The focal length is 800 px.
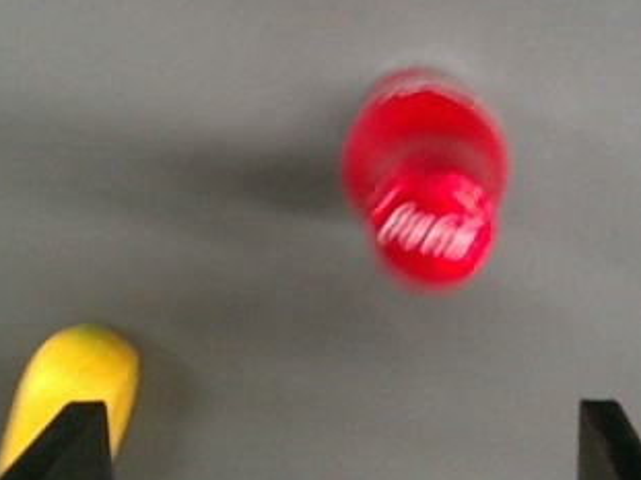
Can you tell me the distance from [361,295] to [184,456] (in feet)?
0.367

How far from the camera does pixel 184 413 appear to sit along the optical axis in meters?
0.378

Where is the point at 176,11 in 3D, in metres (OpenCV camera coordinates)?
(-0.061, -0.097, 0.333)

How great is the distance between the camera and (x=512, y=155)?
0.338 metres

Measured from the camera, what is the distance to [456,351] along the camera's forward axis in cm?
36.2

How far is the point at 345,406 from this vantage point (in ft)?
1.221

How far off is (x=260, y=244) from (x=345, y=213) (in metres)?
0.040

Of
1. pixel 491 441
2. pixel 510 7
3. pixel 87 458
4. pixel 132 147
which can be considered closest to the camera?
pixel 87 458

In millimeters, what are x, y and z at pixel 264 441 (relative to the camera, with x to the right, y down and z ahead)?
(-24, 91, 379)

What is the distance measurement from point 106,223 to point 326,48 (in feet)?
0.406

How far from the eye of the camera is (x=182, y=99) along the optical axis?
34.2cm

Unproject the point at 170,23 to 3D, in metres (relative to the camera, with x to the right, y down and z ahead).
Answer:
(-0.064, -0.092, 0.334)

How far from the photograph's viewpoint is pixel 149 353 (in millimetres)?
372

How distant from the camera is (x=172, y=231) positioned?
357 millimetres

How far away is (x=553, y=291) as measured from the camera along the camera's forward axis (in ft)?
1.154

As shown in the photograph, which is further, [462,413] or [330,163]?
[462,413]

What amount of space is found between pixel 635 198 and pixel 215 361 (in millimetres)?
201

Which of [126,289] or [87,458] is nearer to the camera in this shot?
[87,458]

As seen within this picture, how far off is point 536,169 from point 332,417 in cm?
14.5

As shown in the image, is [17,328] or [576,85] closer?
[576,85]

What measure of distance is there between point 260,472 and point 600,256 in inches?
7.24

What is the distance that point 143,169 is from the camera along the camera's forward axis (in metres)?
0.351

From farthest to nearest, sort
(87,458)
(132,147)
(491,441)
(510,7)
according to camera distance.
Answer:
1. (491,441)
2. (132,147)
3. (510,7)
4. (87,458)
